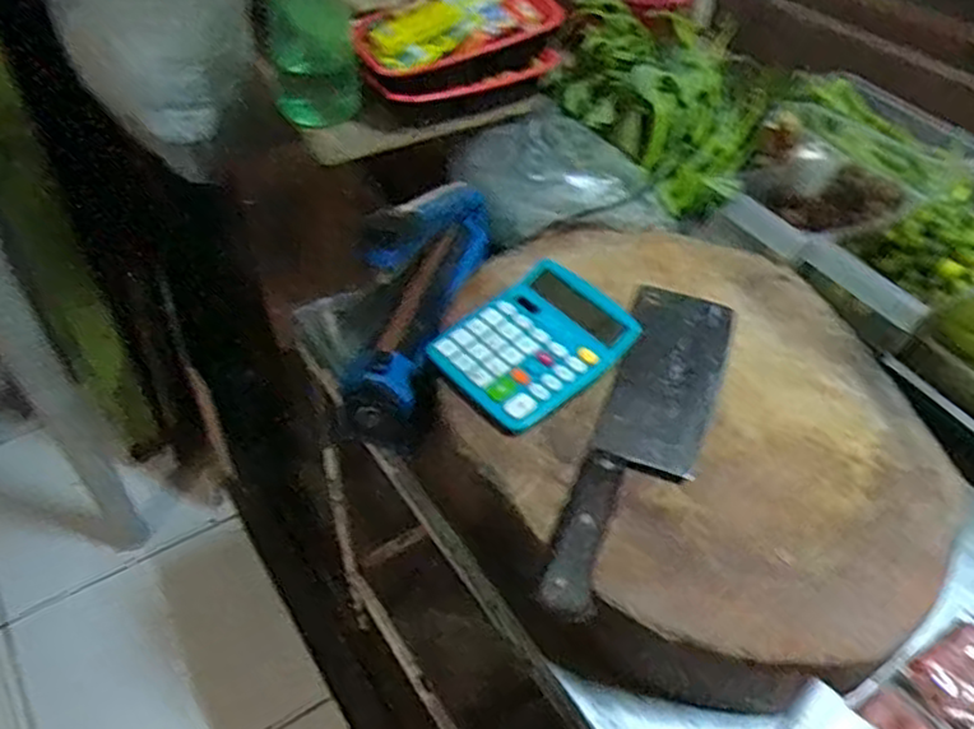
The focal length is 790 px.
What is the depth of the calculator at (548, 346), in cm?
66.7
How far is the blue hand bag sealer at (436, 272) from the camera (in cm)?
73.0
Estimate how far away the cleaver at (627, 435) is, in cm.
62.3
